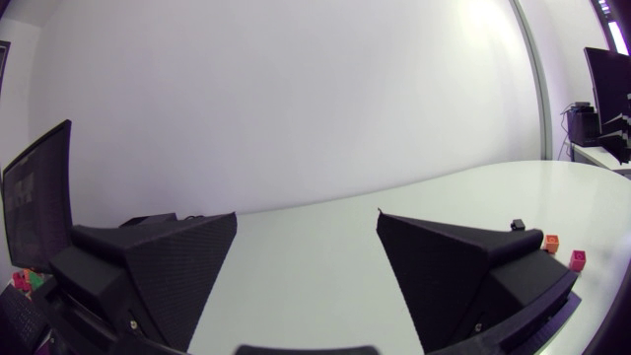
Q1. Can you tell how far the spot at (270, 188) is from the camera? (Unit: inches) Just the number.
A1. 31.3

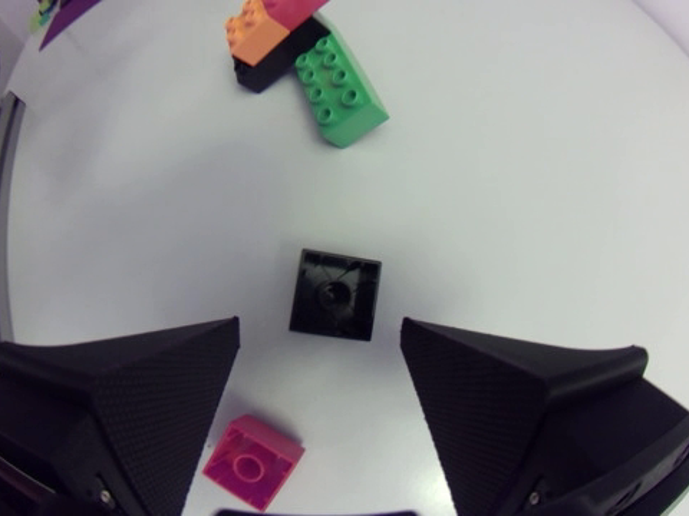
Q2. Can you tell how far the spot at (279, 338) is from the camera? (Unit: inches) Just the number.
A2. 5.7

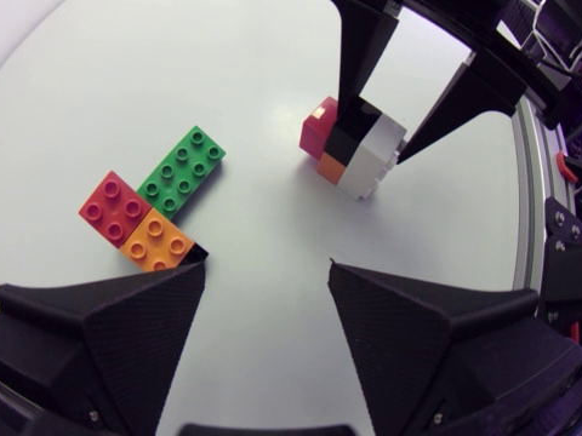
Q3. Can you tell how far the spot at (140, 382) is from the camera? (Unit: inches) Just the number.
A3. 2.4

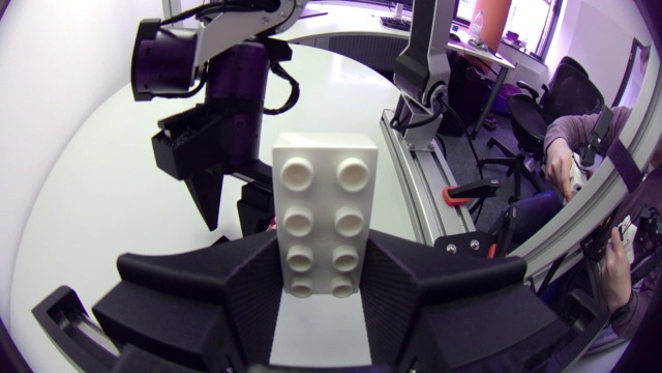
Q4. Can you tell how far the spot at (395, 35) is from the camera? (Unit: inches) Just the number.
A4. 42.3

